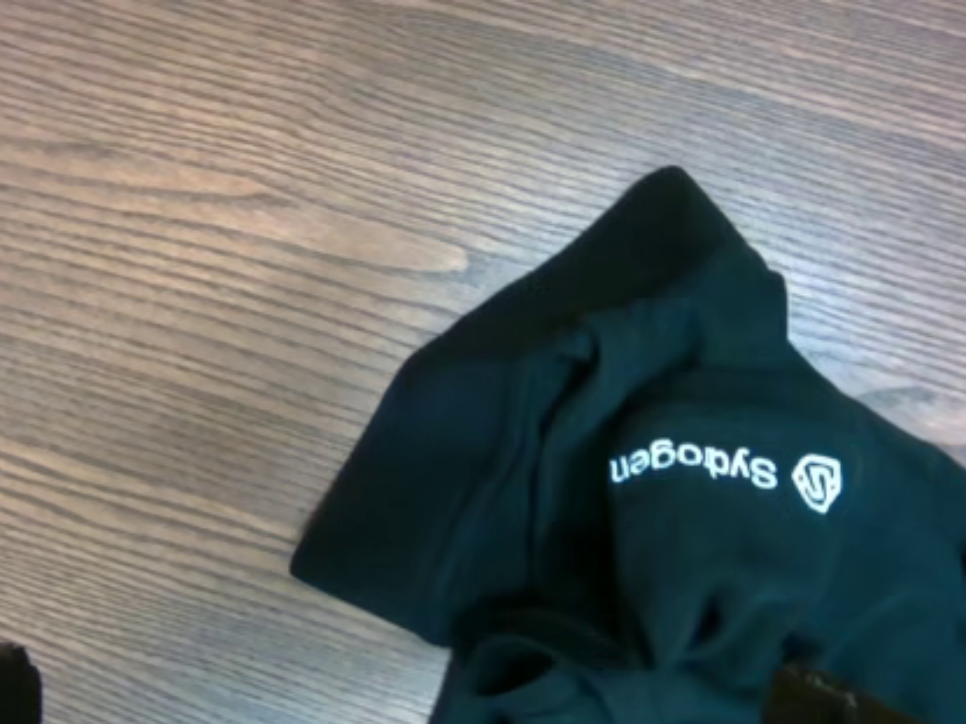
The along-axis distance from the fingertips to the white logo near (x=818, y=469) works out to 0.14 m.
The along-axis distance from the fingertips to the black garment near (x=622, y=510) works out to 0.14 m.
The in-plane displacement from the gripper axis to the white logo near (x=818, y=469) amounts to 0.14 m right and 0.05 m down.
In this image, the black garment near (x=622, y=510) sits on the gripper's right.
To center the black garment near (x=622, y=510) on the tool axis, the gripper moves 0.07 m right and 0.06 m down.
